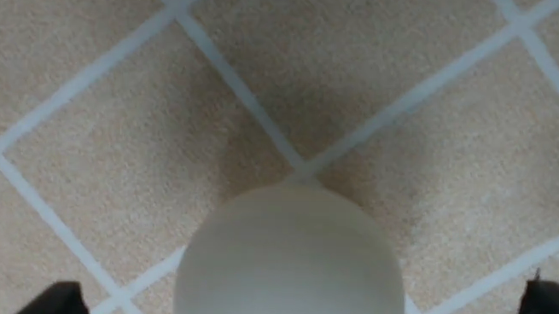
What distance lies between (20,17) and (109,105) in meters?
0.023

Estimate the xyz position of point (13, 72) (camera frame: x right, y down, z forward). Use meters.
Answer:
(-0.050, -0.016, 0.146)

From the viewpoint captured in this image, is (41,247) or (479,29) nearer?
(479,29)

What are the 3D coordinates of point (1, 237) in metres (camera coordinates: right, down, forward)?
(-0.056, 0.016, 0.158)

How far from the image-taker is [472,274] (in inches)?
5.93

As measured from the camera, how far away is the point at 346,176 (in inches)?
5.78

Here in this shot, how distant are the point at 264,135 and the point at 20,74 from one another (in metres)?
0.048

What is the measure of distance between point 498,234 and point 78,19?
0.089m

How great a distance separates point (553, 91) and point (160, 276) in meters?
0.084

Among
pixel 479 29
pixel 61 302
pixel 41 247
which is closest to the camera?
pixel 61 302

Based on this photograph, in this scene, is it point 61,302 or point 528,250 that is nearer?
point 61,302

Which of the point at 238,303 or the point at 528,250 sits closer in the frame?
the point at 238,303

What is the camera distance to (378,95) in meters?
0.141

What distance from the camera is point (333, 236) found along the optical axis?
12.0cm

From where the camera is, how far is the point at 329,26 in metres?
0.138

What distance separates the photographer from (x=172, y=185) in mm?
151

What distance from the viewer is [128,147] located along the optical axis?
14.9cm

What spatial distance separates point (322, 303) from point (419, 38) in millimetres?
52

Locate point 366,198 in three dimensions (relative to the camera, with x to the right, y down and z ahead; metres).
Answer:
(0.017, 0.008, 0.148)

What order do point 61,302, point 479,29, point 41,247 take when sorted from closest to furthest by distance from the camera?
point 61,302 → point 479,29 → point 41,247

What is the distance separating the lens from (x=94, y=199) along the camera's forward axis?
0.153m

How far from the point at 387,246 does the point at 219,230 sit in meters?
0.028

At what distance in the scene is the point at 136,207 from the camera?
15.3 centimetres
